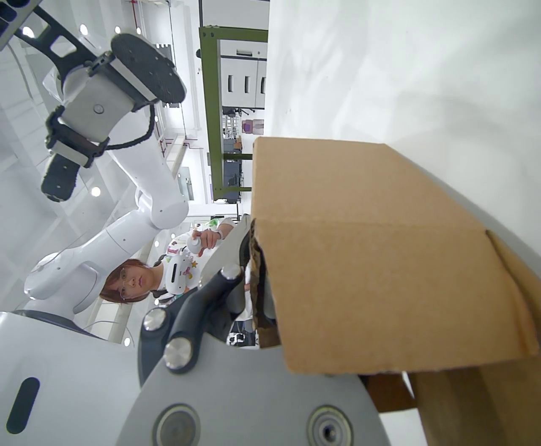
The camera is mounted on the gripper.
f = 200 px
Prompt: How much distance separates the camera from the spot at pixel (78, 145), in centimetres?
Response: 16.8

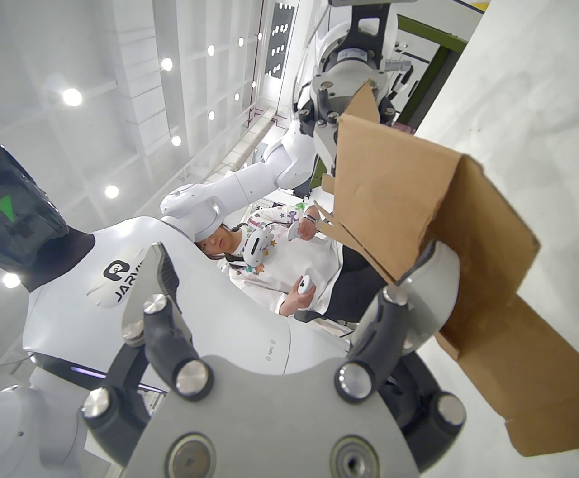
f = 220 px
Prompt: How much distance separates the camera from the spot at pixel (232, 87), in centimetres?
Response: 571.4

